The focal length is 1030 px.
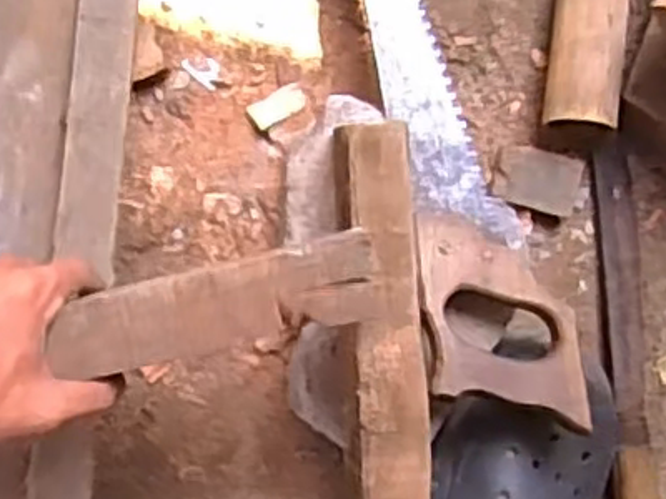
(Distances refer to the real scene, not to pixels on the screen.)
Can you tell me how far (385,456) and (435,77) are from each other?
24.5 centimetres

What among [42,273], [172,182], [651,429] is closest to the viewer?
[42,273]

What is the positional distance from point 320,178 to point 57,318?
0.664ft

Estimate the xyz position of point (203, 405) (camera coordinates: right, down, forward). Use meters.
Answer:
(-0.088, 0.105, 0.697)

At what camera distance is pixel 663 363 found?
30.17 inches

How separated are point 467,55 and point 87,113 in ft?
0.92

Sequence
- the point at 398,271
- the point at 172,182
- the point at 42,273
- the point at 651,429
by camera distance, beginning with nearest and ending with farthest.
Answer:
the point at 42,273 < the point at 398,271 < the point at 172,182 < the point at 651,429

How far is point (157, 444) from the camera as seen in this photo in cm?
69.3

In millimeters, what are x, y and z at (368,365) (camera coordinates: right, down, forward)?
(20, 65, 590)

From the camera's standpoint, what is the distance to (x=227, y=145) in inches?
27.72

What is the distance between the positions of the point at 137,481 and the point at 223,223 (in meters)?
0.18

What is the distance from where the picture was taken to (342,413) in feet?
2.10

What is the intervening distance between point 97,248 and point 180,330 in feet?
0.47

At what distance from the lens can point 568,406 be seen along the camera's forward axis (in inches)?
24.59

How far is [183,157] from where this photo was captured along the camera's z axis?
2.297 feet

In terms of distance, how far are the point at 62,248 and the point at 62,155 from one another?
0.200 feet

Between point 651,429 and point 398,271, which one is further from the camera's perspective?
point 651,429

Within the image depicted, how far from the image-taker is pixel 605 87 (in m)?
0.69

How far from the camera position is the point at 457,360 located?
0.63 m

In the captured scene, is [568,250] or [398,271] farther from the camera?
[568,250]

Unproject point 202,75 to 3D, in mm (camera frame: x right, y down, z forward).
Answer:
(-92, -122, 707)

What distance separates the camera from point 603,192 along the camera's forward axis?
74.3cm

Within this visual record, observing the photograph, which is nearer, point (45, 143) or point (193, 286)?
point (193, 286)
